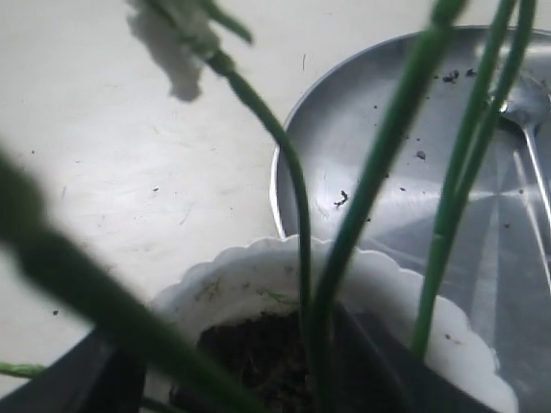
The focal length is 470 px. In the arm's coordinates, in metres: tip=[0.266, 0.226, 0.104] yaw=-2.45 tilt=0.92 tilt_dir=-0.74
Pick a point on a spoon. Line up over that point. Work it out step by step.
Spoon: at (532, 126)
Spot straight below the gripper: (279, 409)
Error right in the picture ~ 0.158 m
Error up in the picture ~ 0.158 m
Picture right, in the arm's axes = (cos(yaw), sin(yaw)) = (cos(-2.45), sin(-2.45)) = (-0.770, -0.638)
Picture up, in the arm's axes = (-sin(yaw), cos(yaw)) = (0.638, -0.770)
Move = error right * picture right + error up * picture up = 0.158 * (-0.770, -0.638) + 0.158 * (0.638, -0.770) = (-0.021, -0.222) m
New position = tip + move = (0.266, 0.226) + (-0.021, -0.222) = (0.245, 0.004) m
Distance to move = sqrt((-0.021)**2 + (-0.222)**2) = 0.223 m
Lined up before moving (within 0.02 m)? 0.223 >= 0.02, so no
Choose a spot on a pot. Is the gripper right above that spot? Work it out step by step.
Pot: at (253, 270)
Spot straight below the gripper: (279, 409)
Error right in the picture ~ -0.003 m
Error up in the picture ~ 0.037 m
Picture right, in the arm's axes = (cos(yaw), sin(yaw)) = (cos(-2.45), sin(-2.45)) = (-0.770, -0.638)
Picture up, in the arm's axes = (-sin(yaw), cos(yaw)) = (0.638, -0.770)
Move = error right * picture right + error up * picture up = -0.003 * (-0.770, -0.638) + 0.037 * (0.638, -0.770) = (0.026, -0.027) m
New position = tip + move = (0.266, 0.226) + (0.026, -0.027) = (0.292, 0.199) m
Distance to move = sqrt(0.026**2 + (-0.027)**2) = 0.037 m
Lined up (within 0.02 m)? 0.037 >= 0.02, so no
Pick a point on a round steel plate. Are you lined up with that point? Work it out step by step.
Round steel plate: at (368, 144)
Spot straight below the gripper: (279, 409)
Error right in the picture ~ 0.061 m
Error up in the picture ~ 0.156 m
Picture right, in the arm's axes = (cos(yaw), sin(yaw)) = (cos(-2.45), sin(-2.45)) = (-0.770, -0.638)
Picture up, in the arm's axes = (-sin(yaw), cos(yaw)) = (0.638, -0.770)
Move = error right * picture right + error up * picture up = 0.061 * (-0.770, -0.638) + 0.156 * (0.638, -0.770) = (0.053, -0.159) m
New position = tip + move = (0.266, 0.226) + (0.053, -0.159) = (0.319, 0.067) m
Distance to move = sqrt(0.053**2 + (-0.159)**2) = 0.168 m
Lined up (within 0.02 m)? 0.168 >= 0.02, so no
